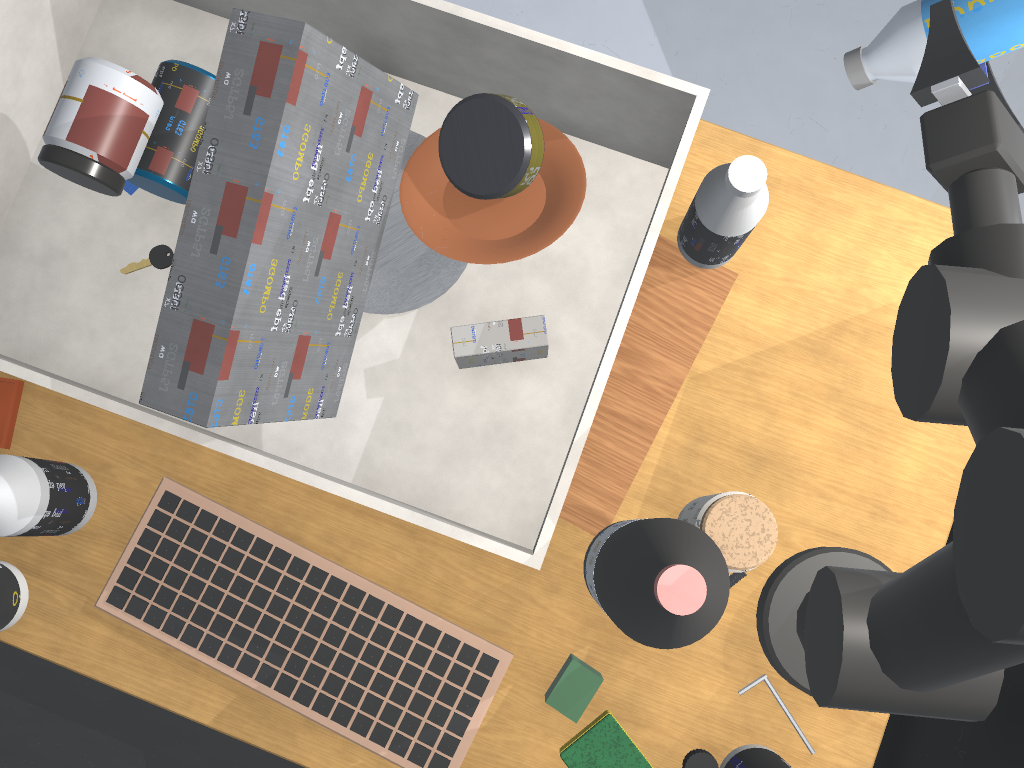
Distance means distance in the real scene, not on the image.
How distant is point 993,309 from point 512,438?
1.481 feet

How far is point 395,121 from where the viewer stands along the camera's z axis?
837mm

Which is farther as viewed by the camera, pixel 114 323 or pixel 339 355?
pixel 114 323

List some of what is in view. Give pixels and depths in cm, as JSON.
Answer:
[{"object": "plate", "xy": [493, 219], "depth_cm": 86.1}, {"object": "bottle", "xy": [911, 32], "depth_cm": 72.5}]

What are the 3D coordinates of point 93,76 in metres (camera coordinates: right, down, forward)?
(-0.338, -0.249, 0.825)

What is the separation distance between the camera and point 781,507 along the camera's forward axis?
931 mm

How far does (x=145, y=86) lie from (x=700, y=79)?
1.175 metres

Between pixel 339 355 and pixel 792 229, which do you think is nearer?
pixel 339 355

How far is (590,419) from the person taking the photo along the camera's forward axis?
775 millimetres

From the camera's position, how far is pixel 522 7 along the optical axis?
1814 millimetres

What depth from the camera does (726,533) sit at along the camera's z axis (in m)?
0.793

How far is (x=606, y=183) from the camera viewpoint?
973 mm

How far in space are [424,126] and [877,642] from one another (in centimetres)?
61.4

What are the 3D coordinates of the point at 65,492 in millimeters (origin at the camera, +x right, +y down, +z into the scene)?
(-385, 94, 880)

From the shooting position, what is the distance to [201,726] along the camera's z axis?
1103 mm

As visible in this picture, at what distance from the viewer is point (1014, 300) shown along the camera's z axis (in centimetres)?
60.8

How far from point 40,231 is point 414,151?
0.385 meters

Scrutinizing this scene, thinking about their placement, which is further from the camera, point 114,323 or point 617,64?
point 114,323
